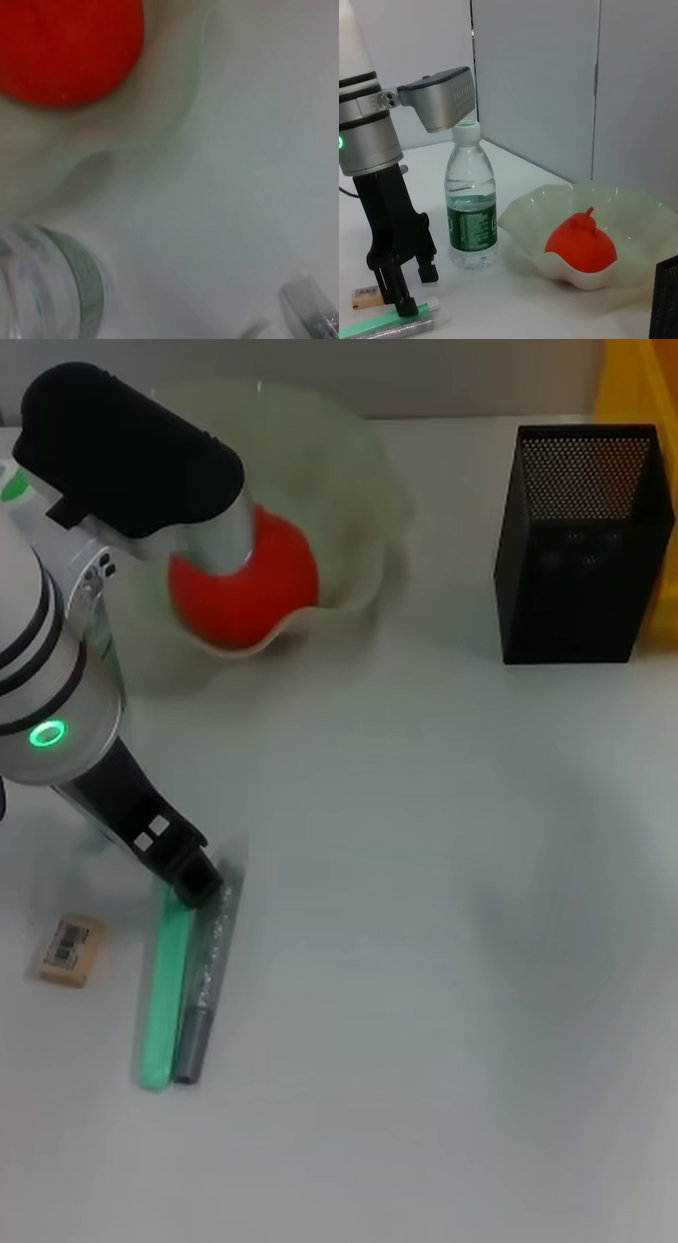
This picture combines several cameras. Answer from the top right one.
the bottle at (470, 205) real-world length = 18 centimetres
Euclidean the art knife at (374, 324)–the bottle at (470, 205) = 16 centimetres
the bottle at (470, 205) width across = 6 centimetres
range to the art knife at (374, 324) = 43 centimetres
